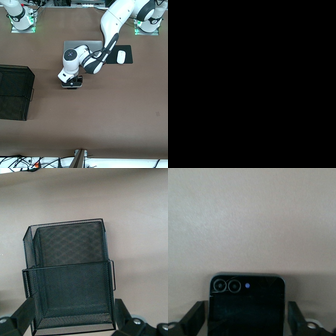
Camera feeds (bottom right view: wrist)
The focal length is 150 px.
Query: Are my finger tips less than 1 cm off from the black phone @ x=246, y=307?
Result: no
